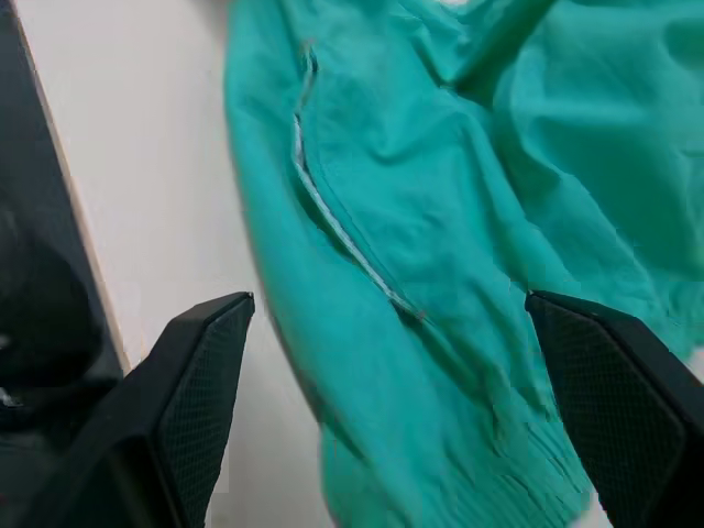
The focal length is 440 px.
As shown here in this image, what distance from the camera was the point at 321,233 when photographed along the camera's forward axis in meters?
0.147

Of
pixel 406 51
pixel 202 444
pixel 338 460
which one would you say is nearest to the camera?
pixel 202 444

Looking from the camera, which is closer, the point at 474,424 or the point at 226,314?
the point at 226,314

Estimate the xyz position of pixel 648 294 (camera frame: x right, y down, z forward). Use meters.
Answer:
(0.109, 0.011, 0.155)

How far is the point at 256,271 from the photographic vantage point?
0.154 metres

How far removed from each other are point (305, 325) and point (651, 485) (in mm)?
95

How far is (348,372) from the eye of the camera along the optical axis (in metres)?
0.131

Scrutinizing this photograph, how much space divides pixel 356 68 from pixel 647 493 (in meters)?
0.164

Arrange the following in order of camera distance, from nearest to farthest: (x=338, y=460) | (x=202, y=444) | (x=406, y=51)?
(x=202, y=444) < (x=338, y=460) < (x=406, y=51)

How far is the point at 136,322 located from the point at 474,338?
10.9 centimetres

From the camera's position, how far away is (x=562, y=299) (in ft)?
0.299

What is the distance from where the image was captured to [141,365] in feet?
0.224

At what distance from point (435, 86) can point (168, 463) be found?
0.182 m

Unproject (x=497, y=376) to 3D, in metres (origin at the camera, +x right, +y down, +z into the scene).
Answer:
(0.048, 0.035, 0.136)

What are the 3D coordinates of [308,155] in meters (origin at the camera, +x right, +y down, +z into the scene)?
(-0.013, -0.038, 0.153)

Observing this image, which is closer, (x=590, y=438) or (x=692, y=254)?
(x=590, y=438)

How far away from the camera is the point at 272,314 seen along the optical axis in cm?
14.9

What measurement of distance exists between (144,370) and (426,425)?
0.300 ft

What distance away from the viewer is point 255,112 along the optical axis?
0.155 m

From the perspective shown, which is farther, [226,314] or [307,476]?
[307,476]

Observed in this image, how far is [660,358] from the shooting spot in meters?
0.067

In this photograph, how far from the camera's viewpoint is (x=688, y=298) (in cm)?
16.1

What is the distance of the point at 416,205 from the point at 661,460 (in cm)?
10.9
